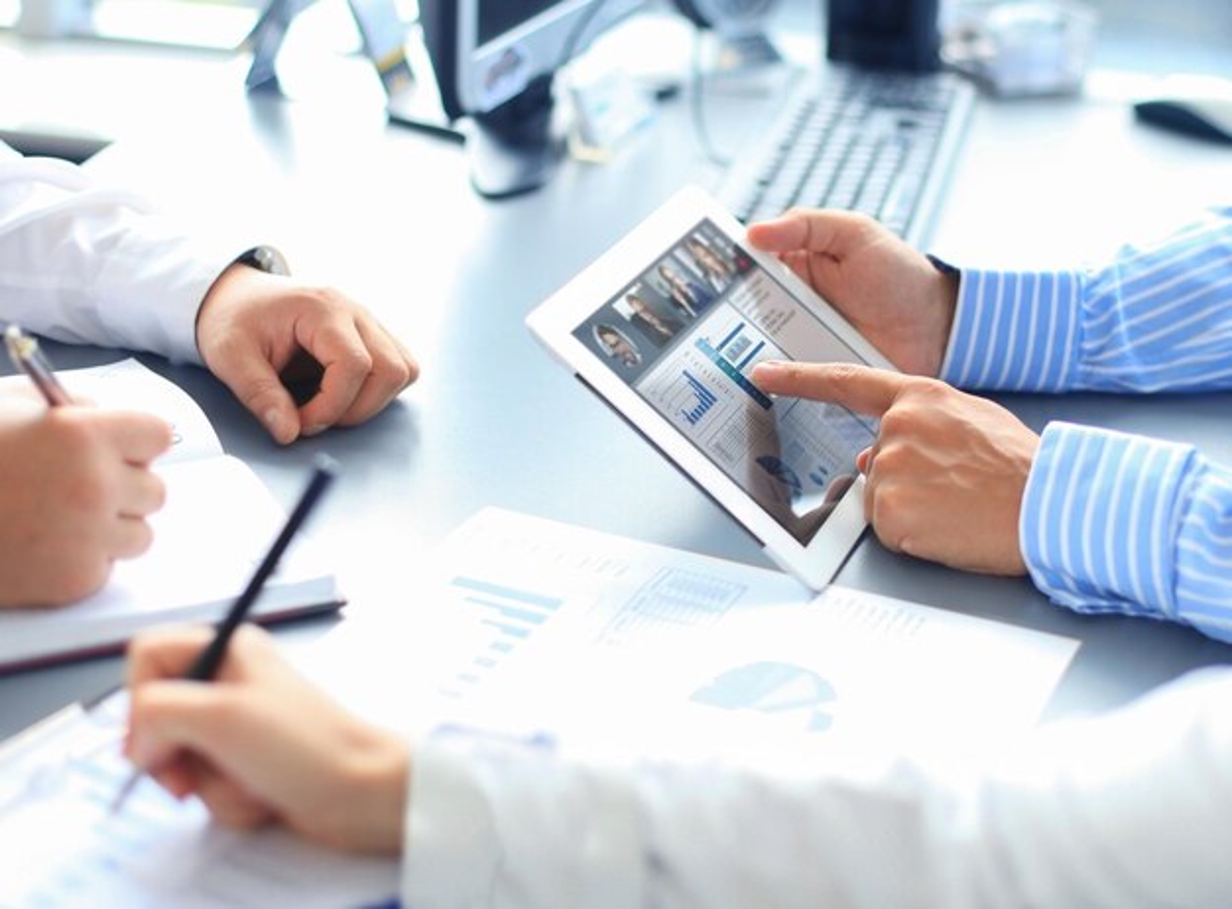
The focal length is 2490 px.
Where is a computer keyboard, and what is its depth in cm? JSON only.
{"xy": [857, 148], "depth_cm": 163.2}
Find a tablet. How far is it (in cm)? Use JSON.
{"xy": [701, 366], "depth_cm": 122.9}
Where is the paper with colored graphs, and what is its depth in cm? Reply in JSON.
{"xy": [689, 652], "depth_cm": 110.3}
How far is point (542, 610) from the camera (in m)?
1.129
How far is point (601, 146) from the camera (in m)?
1.669
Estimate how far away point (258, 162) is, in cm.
164.4
